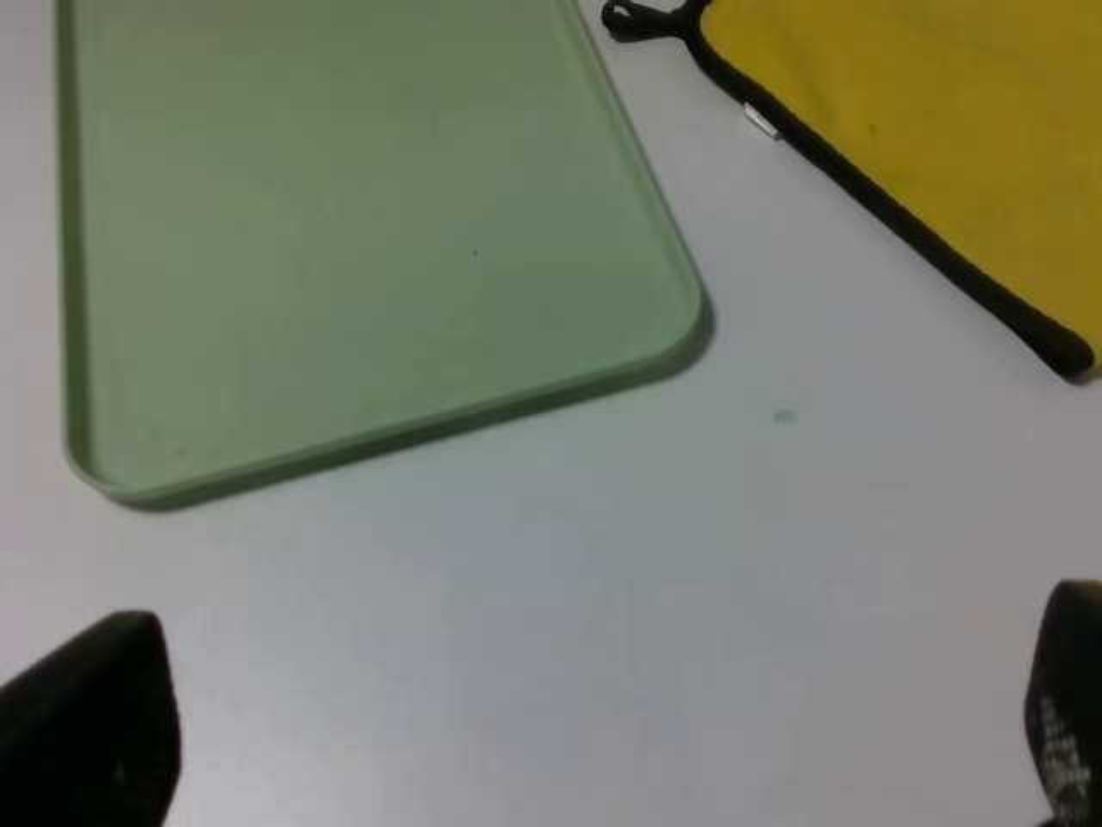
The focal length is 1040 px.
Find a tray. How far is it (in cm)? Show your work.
Pixel: (345, 224)
Edge pixels: (62, 256), (680, 242)
Size in pixels = sqrt((680 - 62)^2 + (256 - 242)^2) = 618 px
Real size ≈ 27.7 cm
Depth = focal length * real size / size in pixels = 1040 * 27.7 / 618 = 46.6 cm
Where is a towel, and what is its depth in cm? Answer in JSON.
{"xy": [930, 123], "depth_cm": 48.6}
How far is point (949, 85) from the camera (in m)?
0.497
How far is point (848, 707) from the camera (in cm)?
36.1
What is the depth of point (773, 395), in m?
0.427
